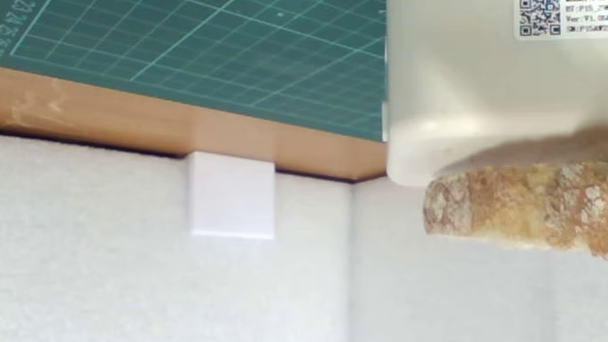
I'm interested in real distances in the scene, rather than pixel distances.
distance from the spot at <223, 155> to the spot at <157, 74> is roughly 19.0 cm
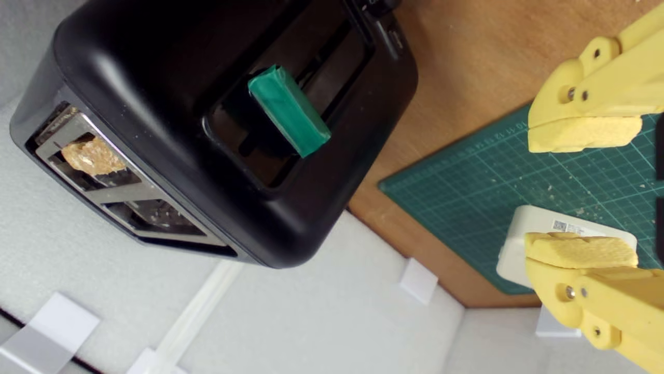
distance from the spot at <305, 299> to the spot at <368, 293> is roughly 13.2 cm
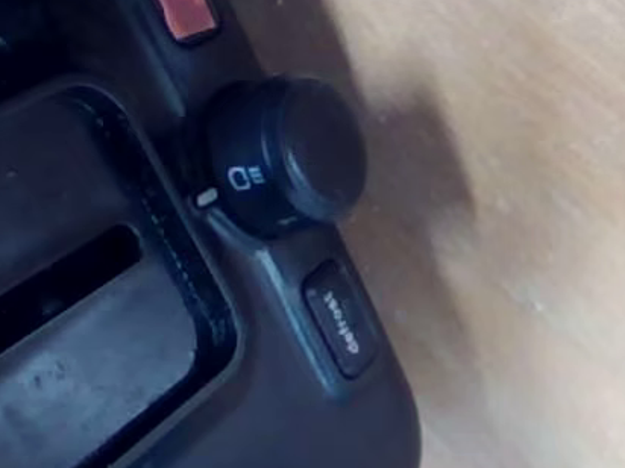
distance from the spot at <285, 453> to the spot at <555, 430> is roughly 10.4 cm
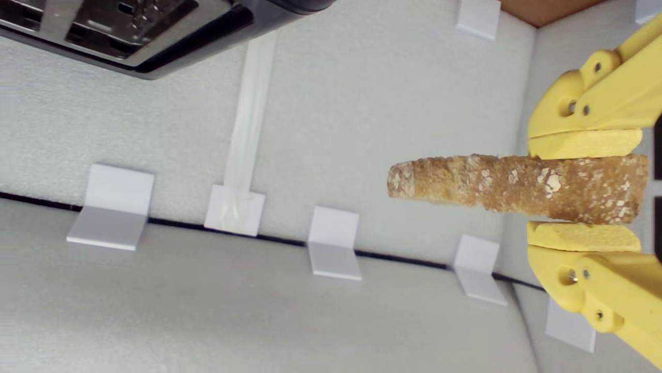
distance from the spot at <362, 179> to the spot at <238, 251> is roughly 21.7 cm
